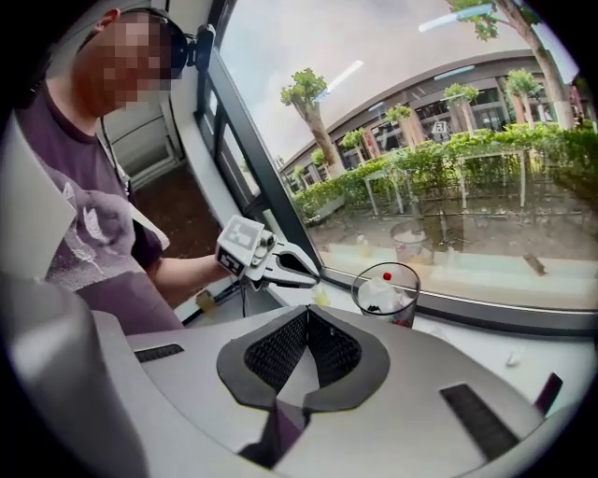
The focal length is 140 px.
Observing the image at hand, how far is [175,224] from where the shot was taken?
75.37 inches

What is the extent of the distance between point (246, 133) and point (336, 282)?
1030 mm

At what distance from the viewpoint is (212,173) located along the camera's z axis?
1340mm

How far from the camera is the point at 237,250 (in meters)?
0.21

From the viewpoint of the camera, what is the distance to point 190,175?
1931 mm

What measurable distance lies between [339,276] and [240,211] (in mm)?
1261

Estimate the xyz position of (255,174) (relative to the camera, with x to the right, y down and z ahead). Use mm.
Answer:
(-268, -359, 725)

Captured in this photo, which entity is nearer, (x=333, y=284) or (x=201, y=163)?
(x=333, y=284)

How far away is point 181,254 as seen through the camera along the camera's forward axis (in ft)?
6.52

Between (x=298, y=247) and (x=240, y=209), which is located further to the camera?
(x=240, y=209)

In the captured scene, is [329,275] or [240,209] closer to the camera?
[329,275]

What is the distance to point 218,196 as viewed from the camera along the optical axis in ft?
4.57

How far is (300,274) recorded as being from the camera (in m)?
0.25

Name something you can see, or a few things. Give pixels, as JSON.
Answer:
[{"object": "bin", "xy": [387, 291]}]

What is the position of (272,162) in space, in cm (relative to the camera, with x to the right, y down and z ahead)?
(-17.9, -43.5, 74.6)

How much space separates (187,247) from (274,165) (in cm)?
230.6

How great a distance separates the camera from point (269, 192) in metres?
0.77

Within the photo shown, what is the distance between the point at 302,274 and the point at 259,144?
78.8 centimetres
